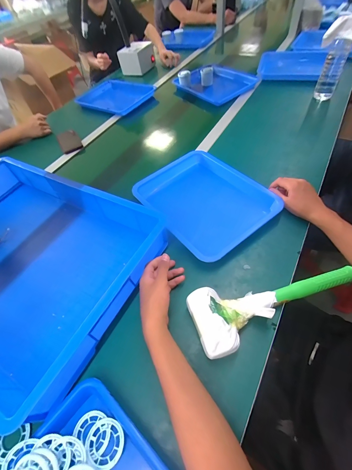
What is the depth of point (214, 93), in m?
0.98
